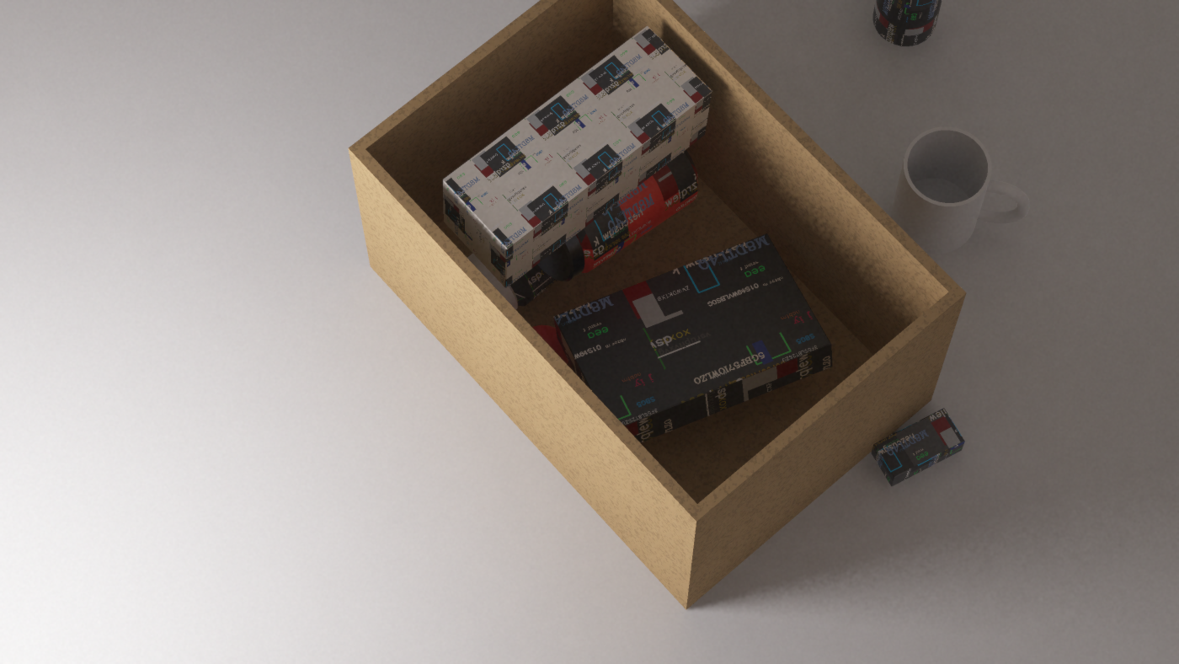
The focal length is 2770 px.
Input: How far into the scene is the spot at (739, 45), counting from the camera (cm)?
Output: 230
Input: Estimate how far from the lens the box at (576, 156) is. I need it in cm.
Output: 203
Input: What distance separates the spot at (674, 93) from the camera (cm)?
Output: 206
Input: What is the true 3D distance from the spot at (474, 470) to the box at (576, 156) (cm)?
Output: 28
